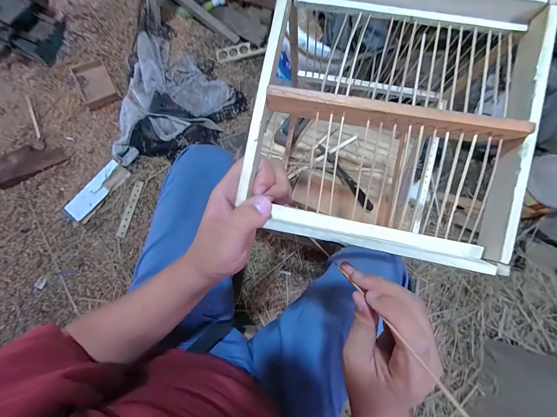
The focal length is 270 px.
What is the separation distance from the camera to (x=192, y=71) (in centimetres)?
103.0

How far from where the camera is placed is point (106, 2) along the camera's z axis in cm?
97.0

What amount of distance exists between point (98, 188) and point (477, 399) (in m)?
1.296

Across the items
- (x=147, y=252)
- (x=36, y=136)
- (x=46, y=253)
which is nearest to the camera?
(x=147, y=252)

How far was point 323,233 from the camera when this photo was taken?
0.214m

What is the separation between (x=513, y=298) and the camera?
0.830m

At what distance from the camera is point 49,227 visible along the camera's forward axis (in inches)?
34.22

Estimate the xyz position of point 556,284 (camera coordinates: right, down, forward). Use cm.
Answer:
(88.5, 24.3, 84.7)

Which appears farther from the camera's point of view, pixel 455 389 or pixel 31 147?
pixel 31 147

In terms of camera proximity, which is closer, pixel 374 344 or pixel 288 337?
pixel 374 344

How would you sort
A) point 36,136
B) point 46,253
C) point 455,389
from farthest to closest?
1. point 36,136
2. point 46,253
3. point 455,389

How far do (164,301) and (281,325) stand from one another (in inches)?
10.81

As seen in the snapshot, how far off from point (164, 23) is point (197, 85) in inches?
11.68

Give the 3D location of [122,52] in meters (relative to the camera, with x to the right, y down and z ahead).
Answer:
(-0.592, -0.592, 1.008)

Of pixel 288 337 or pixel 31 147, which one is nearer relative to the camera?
pixel 288 337

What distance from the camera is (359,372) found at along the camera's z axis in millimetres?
229

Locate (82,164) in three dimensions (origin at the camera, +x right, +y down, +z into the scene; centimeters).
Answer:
(-69.0, -15.4, 93.9)

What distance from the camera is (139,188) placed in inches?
36.06

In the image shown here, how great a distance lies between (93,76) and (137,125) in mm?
288

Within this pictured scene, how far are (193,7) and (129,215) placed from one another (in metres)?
0.852

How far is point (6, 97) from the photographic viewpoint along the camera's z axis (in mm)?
988

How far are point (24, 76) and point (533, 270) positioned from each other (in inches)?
73.63

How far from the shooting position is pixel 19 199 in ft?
2.894
